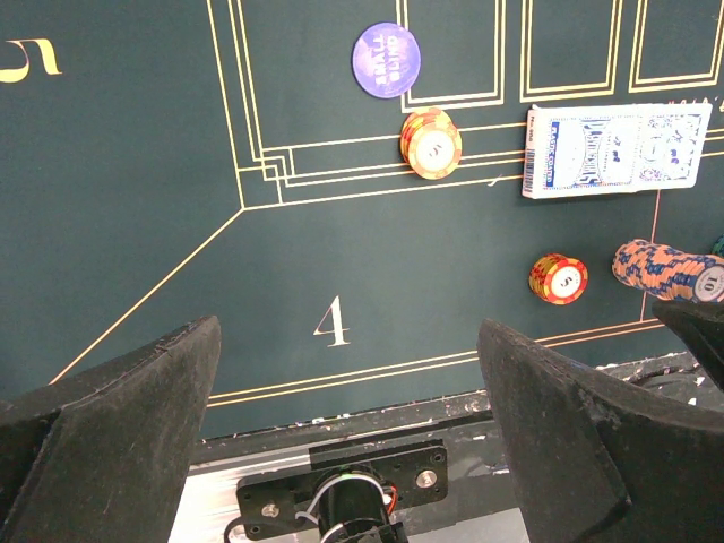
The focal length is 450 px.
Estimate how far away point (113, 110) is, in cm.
28.8
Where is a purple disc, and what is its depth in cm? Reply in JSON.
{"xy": [386, 55], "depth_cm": 30.2}
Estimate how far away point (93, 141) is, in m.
0.29
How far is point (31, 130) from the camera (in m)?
0.28
